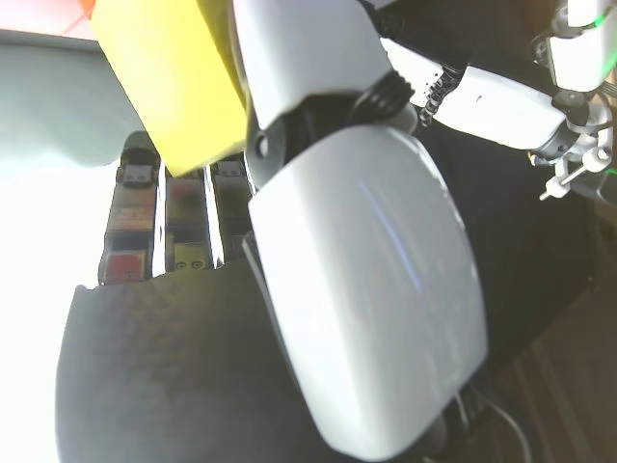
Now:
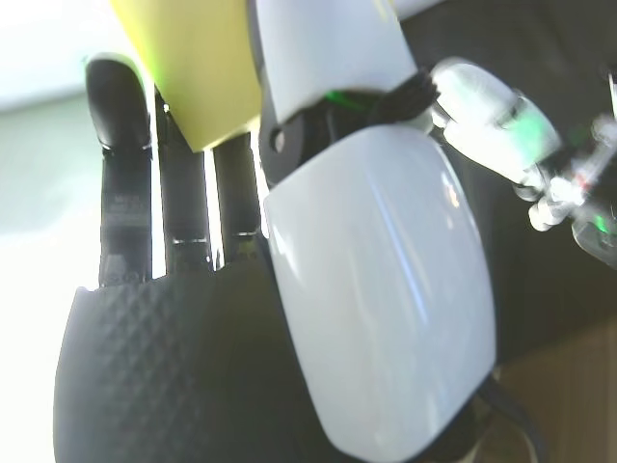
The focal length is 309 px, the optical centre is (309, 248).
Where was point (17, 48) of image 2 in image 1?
out of view
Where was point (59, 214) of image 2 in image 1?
out of view
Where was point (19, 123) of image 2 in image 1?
out of view
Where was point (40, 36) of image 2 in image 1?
out of view
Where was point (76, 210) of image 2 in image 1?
out of view
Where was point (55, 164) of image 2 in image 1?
out of view
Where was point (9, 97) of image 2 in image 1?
out of view
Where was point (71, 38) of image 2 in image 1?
out of view
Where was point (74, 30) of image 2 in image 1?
out of view
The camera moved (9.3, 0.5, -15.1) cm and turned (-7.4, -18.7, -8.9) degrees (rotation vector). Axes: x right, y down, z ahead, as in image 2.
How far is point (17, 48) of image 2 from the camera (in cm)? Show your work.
Same point in image 1: out of view, so can't triangulate
Depth ≈ 23.3 cm
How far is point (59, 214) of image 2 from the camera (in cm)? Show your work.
Same point in image 1: out of view, so can't triangulate
Depth ≈ 35.4 cm
